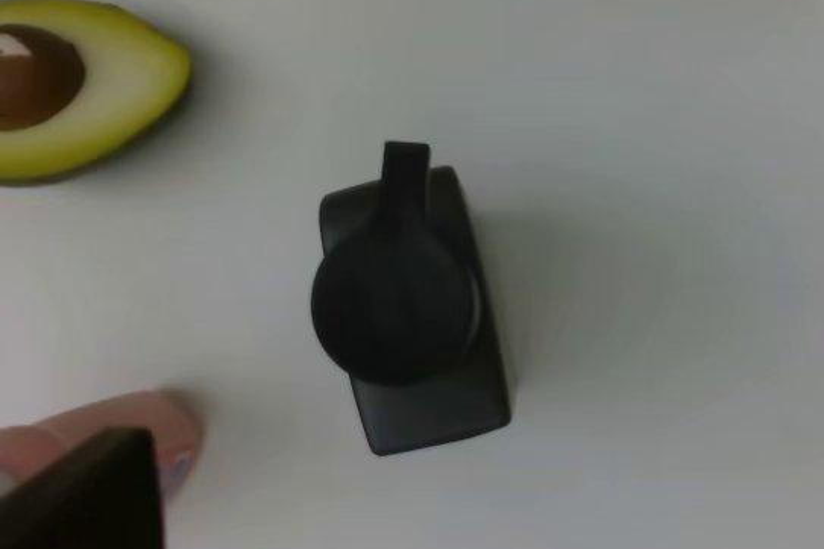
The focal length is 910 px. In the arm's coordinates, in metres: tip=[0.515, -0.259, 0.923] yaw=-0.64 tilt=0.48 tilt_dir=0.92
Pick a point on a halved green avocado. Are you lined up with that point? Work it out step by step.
Halved green avocado: pixel (91, 96)
Going straight down, the gripper lands at: (502, 410)
Gap right in the image ≈ -0.125 m
Gap up in the image ≈ 0.090 m
Image right, in the arm's axes = (cos(yaw), sin(yaw)) = (cos(-0.64), sin(-0.64)) = (0.802, -0.597)
Image up, in the arm's axes = (-sin(yaw), cos(yaw)) = (0.597, 0.802)
Move = gap right × image right + gap up × image up = -0.125 × (0.802, -0.597) + 0.090 × (0.597, 0.802) = (-0.047, 0.147) m
New position = tip + move = (0.515, -0.259) + (-0.047, 0.147) = (0.468, -0.112) m
Distance to move = √((-0.047)² + 0.147²) = 0.154 m
Lined up (within 0.02 m)? 0.154 ≥ 0.02, so no
